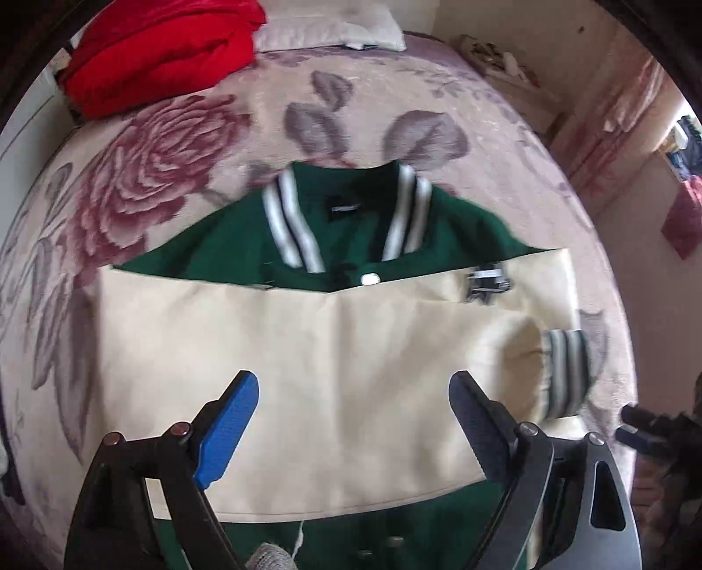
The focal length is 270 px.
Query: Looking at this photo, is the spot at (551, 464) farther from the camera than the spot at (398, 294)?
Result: nope
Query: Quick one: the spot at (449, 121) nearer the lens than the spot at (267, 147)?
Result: nope
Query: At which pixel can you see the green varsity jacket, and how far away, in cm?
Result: (359, 237), 27.2 cm
